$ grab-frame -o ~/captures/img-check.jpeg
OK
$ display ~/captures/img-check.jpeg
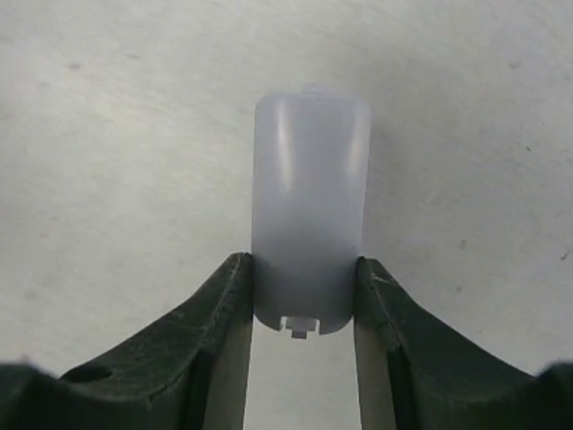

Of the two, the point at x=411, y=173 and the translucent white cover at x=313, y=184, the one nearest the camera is the translucent white cover at x=313, y=184.
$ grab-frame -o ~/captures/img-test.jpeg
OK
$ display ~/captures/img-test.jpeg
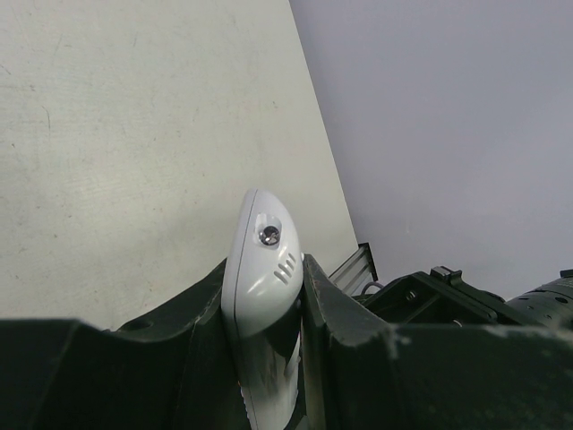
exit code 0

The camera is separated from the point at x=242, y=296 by 8.8 centimetres.
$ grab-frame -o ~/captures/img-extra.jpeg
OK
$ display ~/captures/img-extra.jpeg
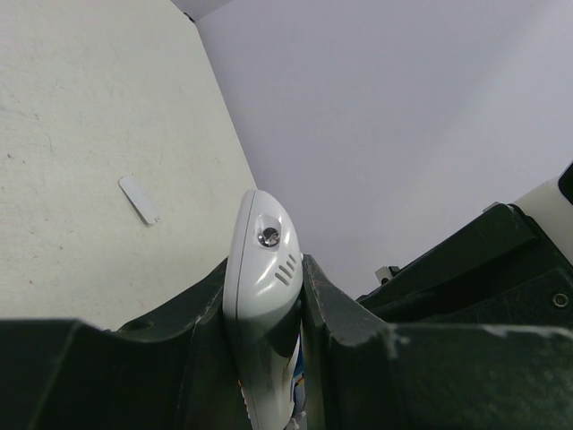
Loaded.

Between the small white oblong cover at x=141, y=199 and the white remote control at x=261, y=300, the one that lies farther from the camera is the small white oblong cover.
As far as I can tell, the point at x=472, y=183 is 76.8 centimetres from the camera.
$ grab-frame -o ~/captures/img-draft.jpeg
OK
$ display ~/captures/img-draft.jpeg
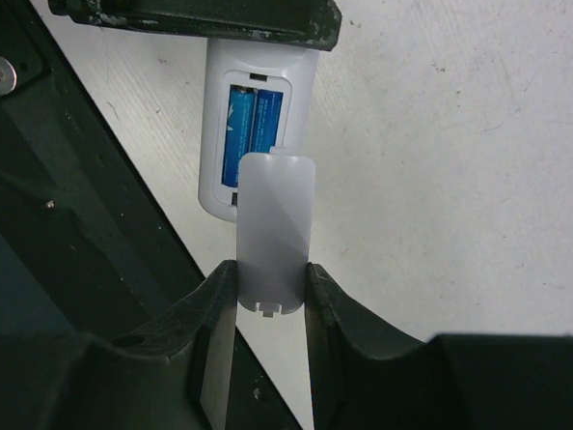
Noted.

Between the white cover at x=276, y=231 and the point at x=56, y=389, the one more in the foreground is the point at x=56, y=389.
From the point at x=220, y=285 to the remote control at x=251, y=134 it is 7.3 centimetres.
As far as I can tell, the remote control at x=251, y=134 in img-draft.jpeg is 15.9 centimetres from the camera.
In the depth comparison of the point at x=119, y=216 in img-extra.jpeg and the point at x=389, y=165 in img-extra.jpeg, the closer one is the point at x=119, y=216 in img-extra.jpeg.
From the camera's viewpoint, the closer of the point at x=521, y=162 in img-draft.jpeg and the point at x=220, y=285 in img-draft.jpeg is the point at x=220, y=285 in img-draft.jpeg.
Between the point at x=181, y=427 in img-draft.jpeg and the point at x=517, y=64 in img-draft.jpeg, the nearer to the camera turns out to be the point at x=181, y=427 in img-draft.jpeg.
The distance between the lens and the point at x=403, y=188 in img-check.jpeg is 19.5 centimetres.
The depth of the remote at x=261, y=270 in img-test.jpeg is 9.2 centimetres.
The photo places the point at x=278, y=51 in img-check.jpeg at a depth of 18.2 centimetres.
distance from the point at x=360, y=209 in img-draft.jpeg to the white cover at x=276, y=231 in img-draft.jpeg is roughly 21.7 centimetres
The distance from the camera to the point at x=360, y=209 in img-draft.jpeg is 34.7 centimetres.
